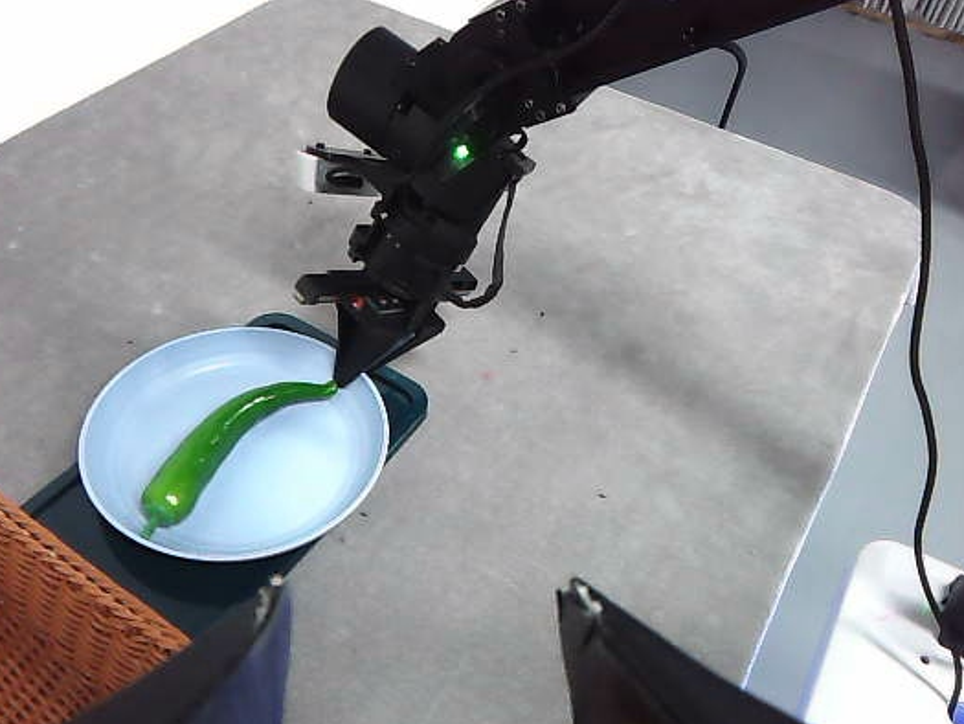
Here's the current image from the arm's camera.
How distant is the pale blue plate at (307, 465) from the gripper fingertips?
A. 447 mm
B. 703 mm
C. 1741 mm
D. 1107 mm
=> A
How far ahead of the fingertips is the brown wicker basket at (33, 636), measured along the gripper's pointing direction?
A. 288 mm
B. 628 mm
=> A
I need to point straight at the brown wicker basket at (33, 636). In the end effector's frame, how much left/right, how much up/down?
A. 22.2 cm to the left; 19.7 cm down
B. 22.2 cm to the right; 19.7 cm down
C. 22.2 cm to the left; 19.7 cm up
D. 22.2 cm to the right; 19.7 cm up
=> A
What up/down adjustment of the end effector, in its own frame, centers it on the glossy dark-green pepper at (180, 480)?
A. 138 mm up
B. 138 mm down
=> B
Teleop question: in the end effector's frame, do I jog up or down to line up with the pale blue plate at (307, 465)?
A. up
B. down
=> B
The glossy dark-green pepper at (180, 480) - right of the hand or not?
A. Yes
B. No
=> B
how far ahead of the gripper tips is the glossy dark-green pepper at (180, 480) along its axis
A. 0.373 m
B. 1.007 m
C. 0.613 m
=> A
